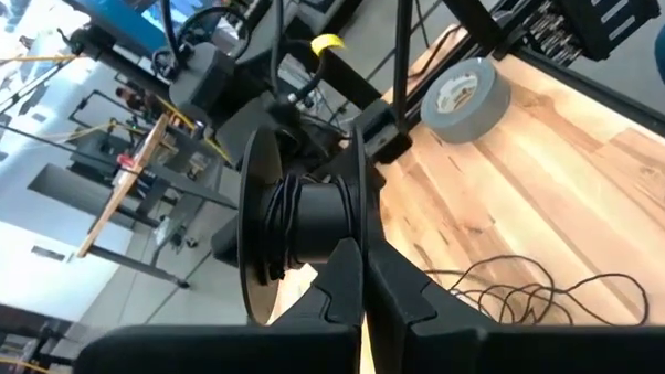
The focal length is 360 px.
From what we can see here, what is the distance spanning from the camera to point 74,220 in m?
5.044

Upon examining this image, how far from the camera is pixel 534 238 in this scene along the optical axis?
1.388 ft

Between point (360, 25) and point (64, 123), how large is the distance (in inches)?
139.19

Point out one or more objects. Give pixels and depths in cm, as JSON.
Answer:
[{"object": "black spool", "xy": [294, 227], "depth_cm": 12.6}]

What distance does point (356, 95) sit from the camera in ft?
3.650

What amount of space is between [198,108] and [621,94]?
0.479 m

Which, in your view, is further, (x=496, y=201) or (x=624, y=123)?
(x=496, y=201)

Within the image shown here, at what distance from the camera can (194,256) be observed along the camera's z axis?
3644 mm

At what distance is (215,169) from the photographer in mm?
3250

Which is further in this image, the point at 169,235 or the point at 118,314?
the point at 118,314

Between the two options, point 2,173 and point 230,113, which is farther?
point 2,173

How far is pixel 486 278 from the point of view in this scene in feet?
1.454

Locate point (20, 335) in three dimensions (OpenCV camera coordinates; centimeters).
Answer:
(-190.2, 90.9, 213.3)

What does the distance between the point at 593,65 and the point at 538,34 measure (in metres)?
0.147

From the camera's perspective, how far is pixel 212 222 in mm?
3713

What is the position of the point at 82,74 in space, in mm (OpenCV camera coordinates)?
(-2928, -1318, 4135)

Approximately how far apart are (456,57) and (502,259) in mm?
414

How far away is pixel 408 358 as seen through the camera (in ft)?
0.204
